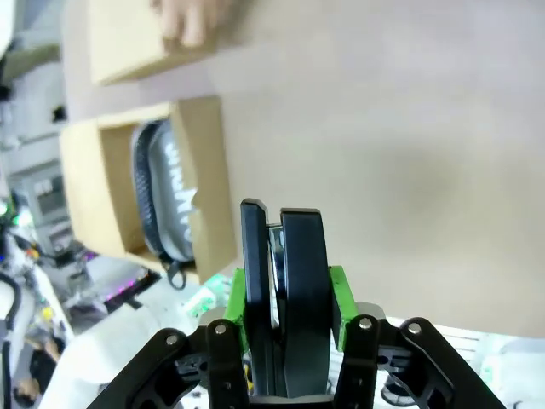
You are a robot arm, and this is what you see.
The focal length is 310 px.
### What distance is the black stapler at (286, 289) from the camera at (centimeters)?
In camera coordinates, the black stapler at (286, 289) has a depth of 12 centimeters.

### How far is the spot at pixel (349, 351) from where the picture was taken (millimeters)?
From where the picture was taken, the spot at pixel (349, 351) is about 85 millimeters away.

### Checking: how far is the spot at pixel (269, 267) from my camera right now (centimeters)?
From where the picture was taken, the spot at pixel (269, 267) is about 12 centimeters away.

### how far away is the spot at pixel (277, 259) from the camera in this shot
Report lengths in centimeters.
The camera is separated from the spot at pixel (277, 259) by 12 centimeters.

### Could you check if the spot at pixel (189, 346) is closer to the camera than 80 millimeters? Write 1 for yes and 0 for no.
0

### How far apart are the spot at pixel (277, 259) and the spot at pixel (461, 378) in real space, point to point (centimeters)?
Measured in 3D, the distance from the spot at pixel (277, 259) to the spot at pixel (461, 378) is 8 centimeters.

